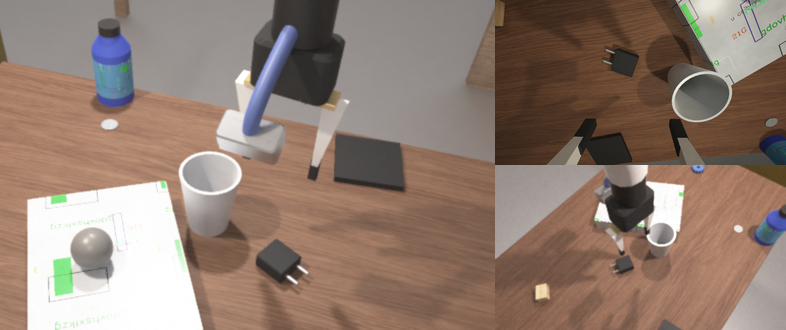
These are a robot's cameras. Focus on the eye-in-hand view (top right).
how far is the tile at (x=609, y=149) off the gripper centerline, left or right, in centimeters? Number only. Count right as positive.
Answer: -7.1
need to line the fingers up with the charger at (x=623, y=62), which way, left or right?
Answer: left
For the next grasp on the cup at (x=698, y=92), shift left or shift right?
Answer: right
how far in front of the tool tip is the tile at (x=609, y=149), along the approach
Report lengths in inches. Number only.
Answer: 4.6
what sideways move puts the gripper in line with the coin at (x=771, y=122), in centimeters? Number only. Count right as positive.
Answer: 28.0
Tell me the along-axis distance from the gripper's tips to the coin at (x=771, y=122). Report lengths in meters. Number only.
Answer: 0.125
